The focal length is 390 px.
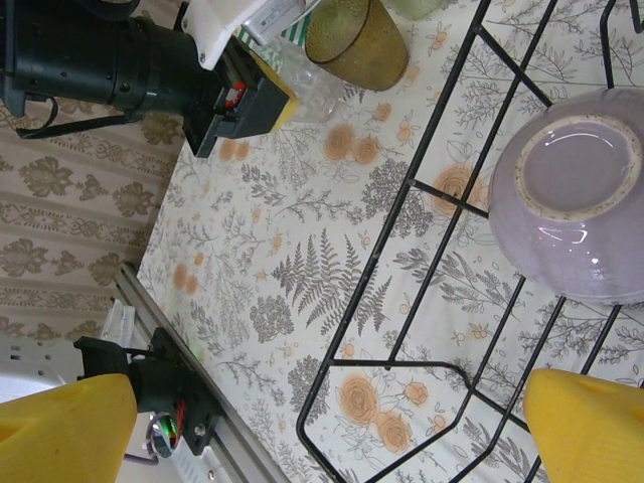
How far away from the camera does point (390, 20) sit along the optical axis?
0.326m

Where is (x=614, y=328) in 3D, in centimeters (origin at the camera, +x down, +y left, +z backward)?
(5.2, -17.1, -22.9)

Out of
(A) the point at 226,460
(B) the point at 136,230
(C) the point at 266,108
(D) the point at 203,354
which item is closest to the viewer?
(C) the point at 266,108

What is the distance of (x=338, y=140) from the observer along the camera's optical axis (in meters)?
0.413

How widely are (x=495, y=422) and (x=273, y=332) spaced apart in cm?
23.9

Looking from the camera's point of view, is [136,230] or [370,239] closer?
[370,239]

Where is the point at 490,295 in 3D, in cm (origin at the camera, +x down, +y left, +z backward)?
(3.9, -11.9, -28.1)

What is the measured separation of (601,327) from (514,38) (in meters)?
0.221

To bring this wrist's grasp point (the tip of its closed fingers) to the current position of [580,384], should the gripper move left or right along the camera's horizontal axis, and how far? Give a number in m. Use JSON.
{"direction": "right", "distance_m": 0.052}

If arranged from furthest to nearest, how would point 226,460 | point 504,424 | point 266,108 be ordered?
1. point 226,460
2. point 266,108
3. point 504,424

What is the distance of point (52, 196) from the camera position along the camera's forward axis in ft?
2.083

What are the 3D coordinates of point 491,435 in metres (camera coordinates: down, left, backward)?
(0.131, -0.113, -0.264)

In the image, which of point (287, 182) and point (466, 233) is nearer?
point (466, 233)

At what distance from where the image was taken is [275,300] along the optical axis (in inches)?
17.13

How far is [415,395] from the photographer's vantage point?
30.5 cm

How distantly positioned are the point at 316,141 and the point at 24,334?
63.2 cm

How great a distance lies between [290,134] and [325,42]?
0.152 metres

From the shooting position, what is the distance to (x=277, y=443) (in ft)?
1.289

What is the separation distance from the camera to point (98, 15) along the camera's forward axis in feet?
0.718

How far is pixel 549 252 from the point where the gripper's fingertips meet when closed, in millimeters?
147

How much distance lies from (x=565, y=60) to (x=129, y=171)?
0.671 meters

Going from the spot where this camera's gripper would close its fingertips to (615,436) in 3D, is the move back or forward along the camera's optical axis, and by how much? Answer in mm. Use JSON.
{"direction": "back", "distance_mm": 27}

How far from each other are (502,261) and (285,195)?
256mm

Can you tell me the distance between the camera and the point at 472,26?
0.199 m

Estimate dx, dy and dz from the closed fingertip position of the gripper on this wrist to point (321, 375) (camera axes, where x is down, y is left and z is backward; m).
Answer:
(0.041, 0.003, -0.130)

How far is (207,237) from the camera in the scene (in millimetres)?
554

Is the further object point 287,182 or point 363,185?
point 287,182
